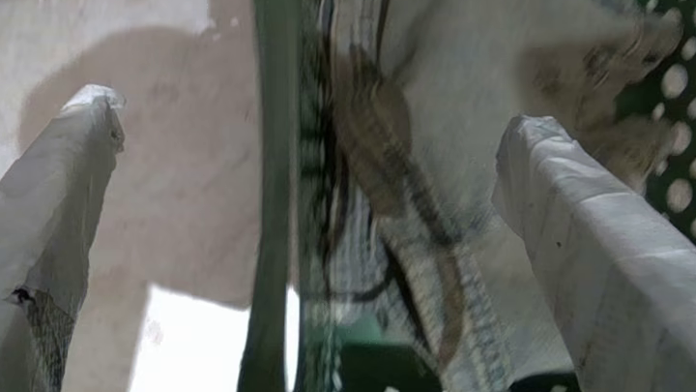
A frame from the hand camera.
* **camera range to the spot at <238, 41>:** 0.470 m.
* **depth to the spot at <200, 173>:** 0.468 m.
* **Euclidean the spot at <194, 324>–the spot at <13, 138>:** 0.196 m.
